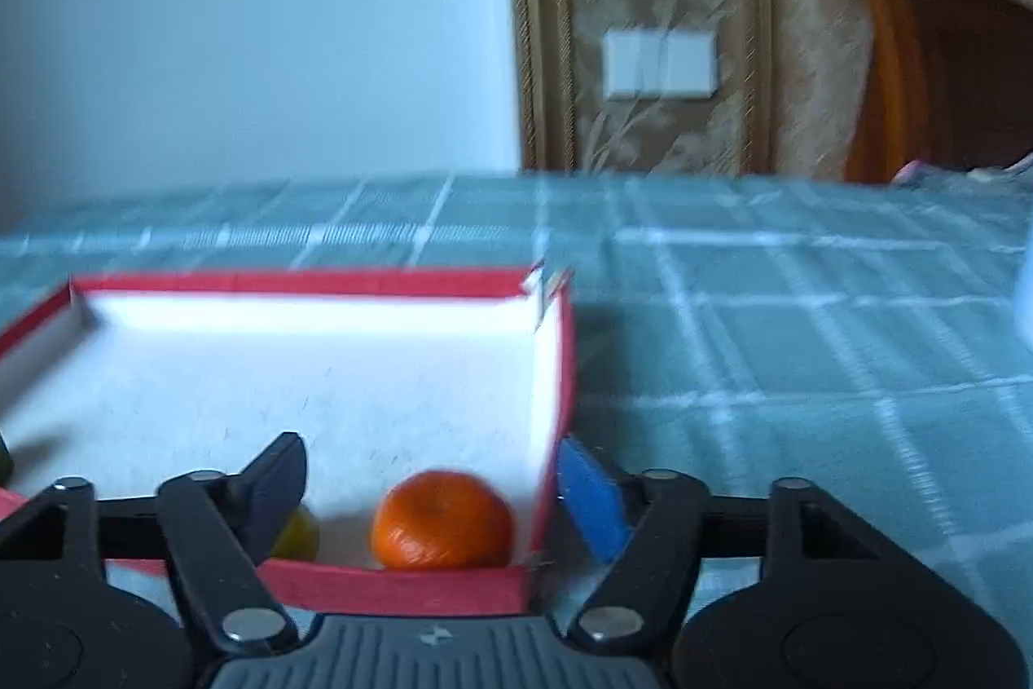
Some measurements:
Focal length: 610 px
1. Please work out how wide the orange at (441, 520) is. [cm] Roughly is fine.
4 centimeters
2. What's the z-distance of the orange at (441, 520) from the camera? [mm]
168 millimeters
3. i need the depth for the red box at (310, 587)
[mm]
165 millimeters
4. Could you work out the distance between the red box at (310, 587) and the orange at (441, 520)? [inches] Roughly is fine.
2 inches
